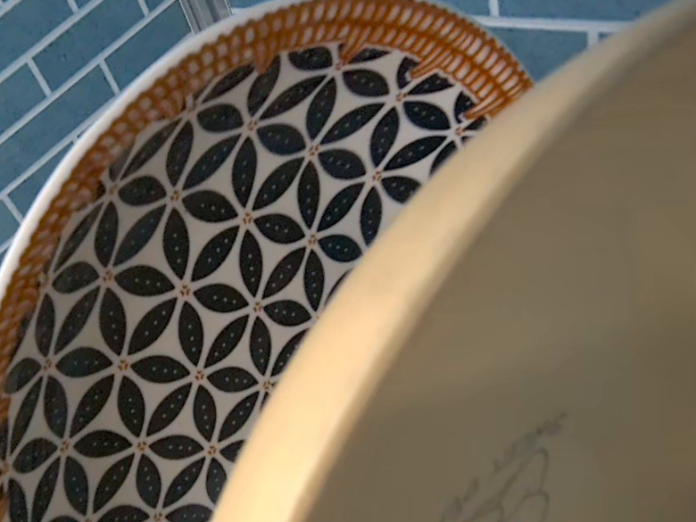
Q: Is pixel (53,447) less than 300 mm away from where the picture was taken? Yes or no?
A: Yes
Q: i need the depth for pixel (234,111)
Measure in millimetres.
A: 145 mm
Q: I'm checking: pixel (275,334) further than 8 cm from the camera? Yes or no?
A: Yes
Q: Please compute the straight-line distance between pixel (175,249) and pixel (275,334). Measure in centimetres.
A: 4.4 cm
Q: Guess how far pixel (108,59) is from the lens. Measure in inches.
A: 23.2 in
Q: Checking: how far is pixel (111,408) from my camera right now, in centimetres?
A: 15.0 cm
